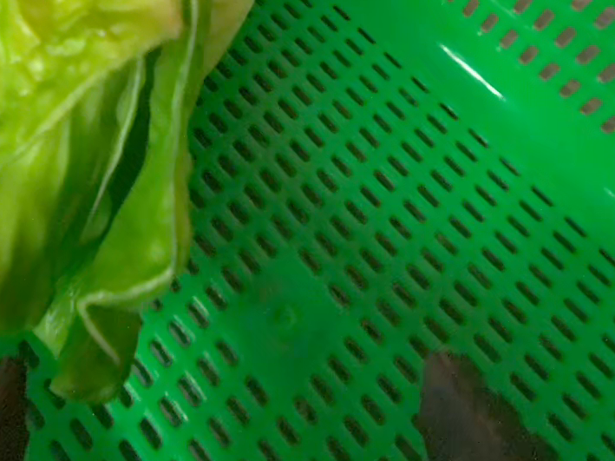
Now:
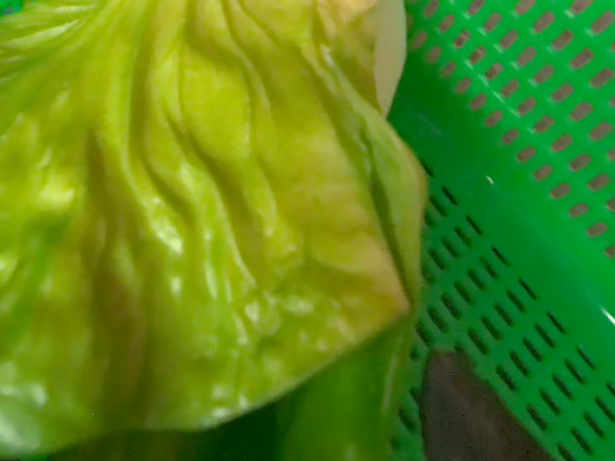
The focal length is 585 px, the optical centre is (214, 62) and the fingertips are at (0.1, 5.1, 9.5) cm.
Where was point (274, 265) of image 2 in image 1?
[60, 23]
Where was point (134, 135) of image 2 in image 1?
out of view
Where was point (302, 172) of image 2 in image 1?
out of view
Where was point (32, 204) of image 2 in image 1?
out of view
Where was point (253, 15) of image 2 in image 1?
out of view
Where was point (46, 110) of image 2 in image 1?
out of view
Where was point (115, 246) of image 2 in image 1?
out of view
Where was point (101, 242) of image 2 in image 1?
out of view
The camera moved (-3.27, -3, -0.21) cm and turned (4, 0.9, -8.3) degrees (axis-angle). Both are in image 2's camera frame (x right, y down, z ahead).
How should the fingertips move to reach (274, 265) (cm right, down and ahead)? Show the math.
Match in image 1: (60, 23)
Lens distortion: small
Without the rotation = (60, 23) rotated by (-4, -0.9, 8.3) degrees = (55, 41)
Disparity in y = 41 - 265 = -224 px
Pixels from centre = 41 - 62 = -21 px
Depth = (focal length · move down - pixels from centre · move ahead) / disparity = (585 · (-3) - (-21) · (-0.21)) / (-224) = (-1755 - 4.41) / (-224) = -1759.41 / (-224) = 7.9 cm
Right of the camera ≈ 0.8 cm
Down from the camera ≈ 2.5 cm
Offset = (right, down, depth) - fingertips = (0.8, 2.5, 7.9) - (0.1, 5.1, 9.5) = (0.7, -2.6, -1.6) cm
Is that point where the fingertips would close? no
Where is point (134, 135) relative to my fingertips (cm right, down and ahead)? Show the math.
Match in image 1: out of view, so can't triangulate
Depth by eye ≈ 9.5 cm
Right of the camera = (x - centre x) · depth / focal length = (134 - 214) · 9.5 / 585 = -1.3 cm
Down from the camera = (y - centre y) · depth / focal length = (135 - 62) · 9.5 / 585 = 1.2 cm
Offset = (right, down, depth) - fingertips = (-1.3, 1.2, 9.5) - (0.1, 5.1, 9.5) = (-1.4, -3.9, 0.0) cm
Is that point where the fingertips would close? no
